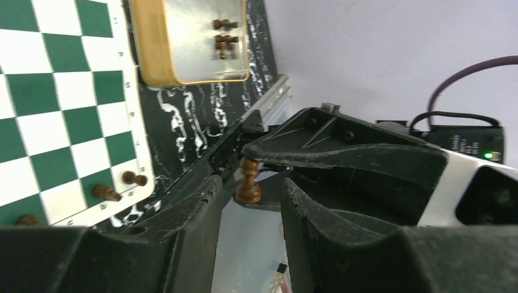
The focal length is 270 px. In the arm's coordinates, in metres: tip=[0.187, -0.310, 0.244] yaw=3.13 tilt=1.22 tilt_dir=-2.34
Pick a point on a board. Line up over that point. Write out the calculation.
Board: pixel (74, 143)
Spot straight below the gripper: (47, 152)
Offset right in the picture ≈ 0.025 m
Offset up in the picture ≈ 0.007 m
Picture right, in the arm's axes = (cos(yaw), sin(yaw)) = (cos(3.13), sin(3.13)) = (-1.000, 0.012)
Picture up, in the arm's axes = (-sin(yaw), cos(yaw)) = (-0.012, -1.000)
Move = offset right × picture right + offset up × picture up = 0.025 × (-1.000, 0.012) + 0.007 × (-0.012, -1.000) = (-0.025, -0.007) m
New position = tip + move = (0.187, -0.310) + (-0.025, -0.007) = (0.162, -0.317) m
Length of the move = √((-0.025)² + (-0.007)²) = 0.026 m
Lined up already (within 0.02 m)? 0.026 ≥ 0.02, so no
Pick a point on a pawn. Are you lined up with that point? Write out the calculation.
Pawn: pixel (248, 189)
Spot straight below the gripper: (47, 152)
Offset right in the picture ≈ 0.008 m
Offset up in the picture ≈ -0.008 m
Picture right, in the arm's axes = (cos(yaw), sin(yaw)) = (cos(3.13), sin(3.13)) = (-1.000, 0.012)
Picture up, in the arm's axes = (-sin(yaw), cos(yaw)) = (-0.012, -1.000)
Move = offset right × picture right + offset up × picture up = 0.008 × (-1.000, 0.012) + (-0.008) × (-0.012, -1.000) = (-0.008, 0.008) m
New position = tip + move = (0.187, -0.310) + (-0.008, 0.008) = (0.179, -0.302) m
Length of the move = √((-0.008)² + 0.008²) = 0.011 m
Lined up (within 0.02 m)? 0.011 < 0.02, so yes
